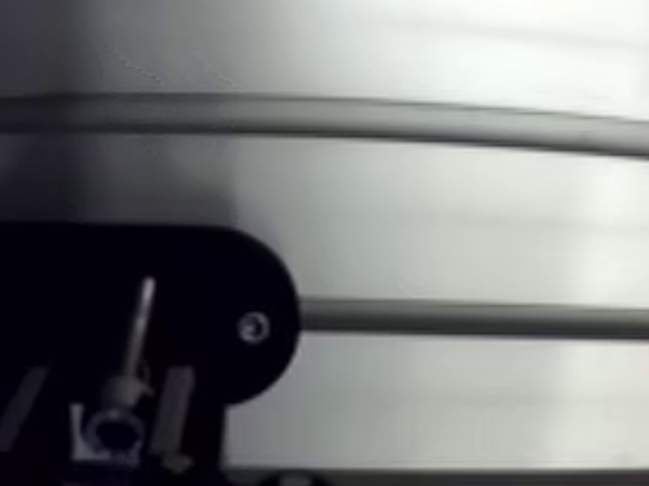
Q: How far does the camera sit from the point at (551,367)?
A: 23.0 centimeters.
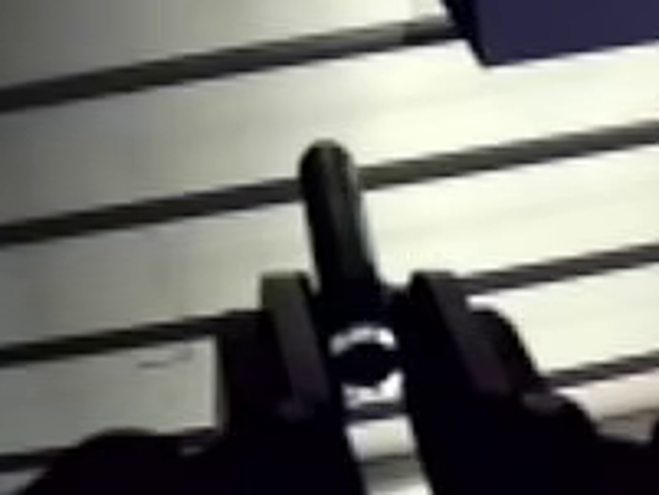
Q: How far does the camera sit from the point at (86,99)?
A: 41.1 centimeters.
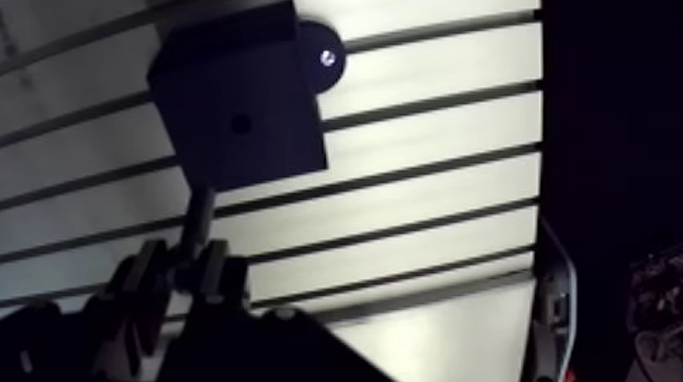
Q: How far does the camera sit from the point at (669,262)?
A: 183.1 centimeters.
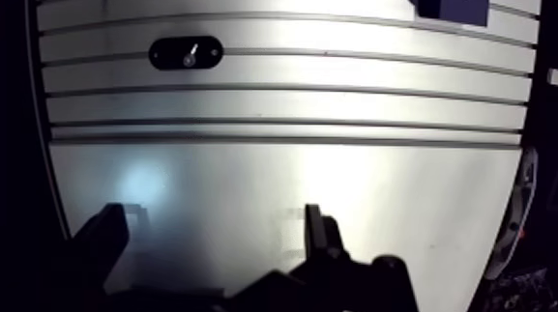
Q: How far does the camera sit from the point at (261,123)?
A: 53.4 centimeters.
